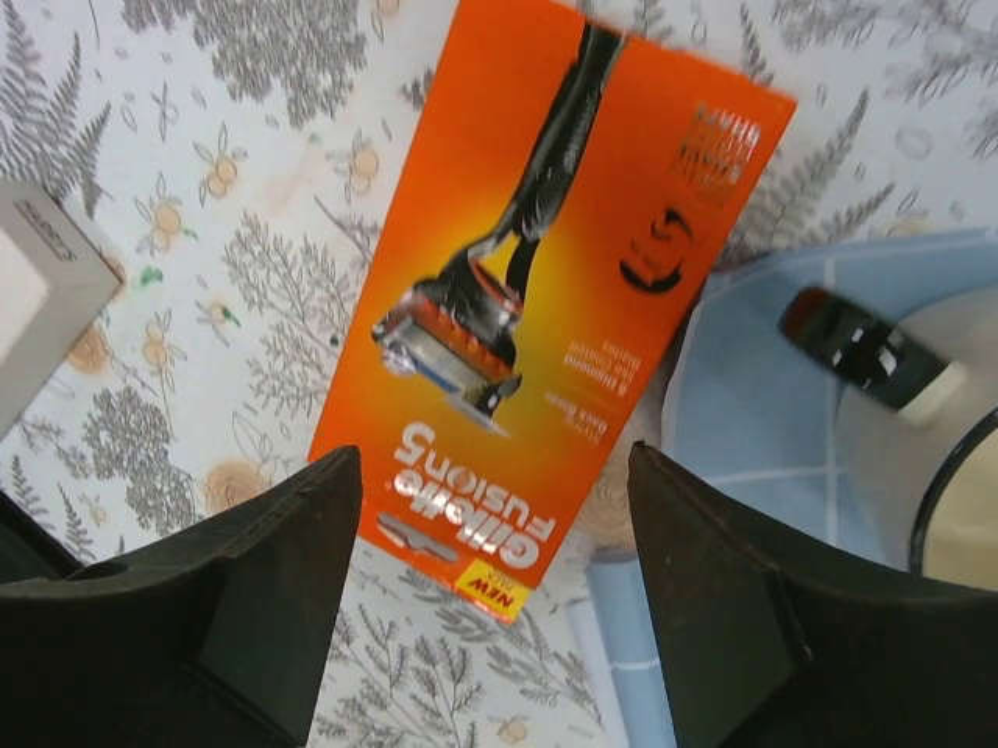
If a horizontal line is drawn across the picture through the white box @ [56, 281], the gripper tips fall below it.
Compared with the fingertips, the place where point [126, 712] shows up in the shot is lower.
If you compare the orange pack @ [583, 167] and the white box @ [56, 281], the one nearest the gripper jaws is the orange pack.
